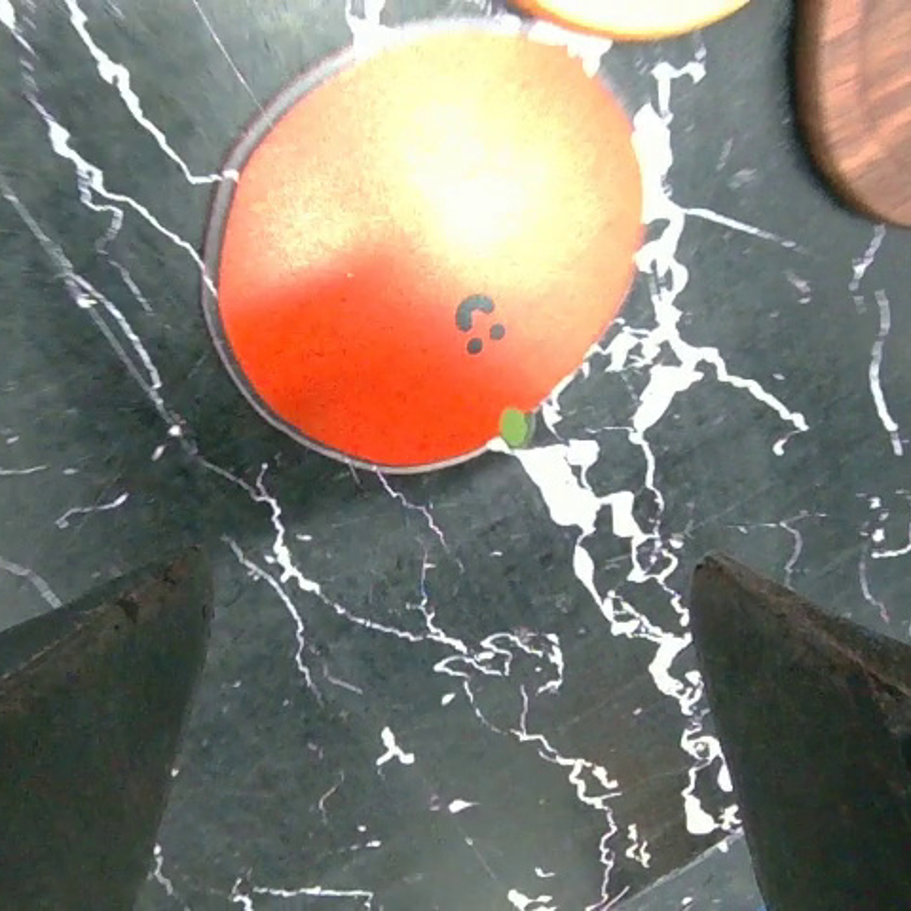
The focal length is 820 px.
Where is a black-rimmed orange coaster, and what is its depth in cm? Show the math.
Position in the image: (427, 219)
Opposite edges: (253, 399), (591, 77)
Size in the image = √((591 − 253)² + (399 − 77)²) = 467 px
Physical size ≈ 8.5 cm
Distance from the camera = focal length × physical size / size in the image = 820 × 8.5 / 467 = 14.9 cm
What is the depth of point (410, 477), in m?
0.177
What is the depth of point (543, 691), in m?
0.223
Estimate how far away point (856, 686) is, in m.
0.087
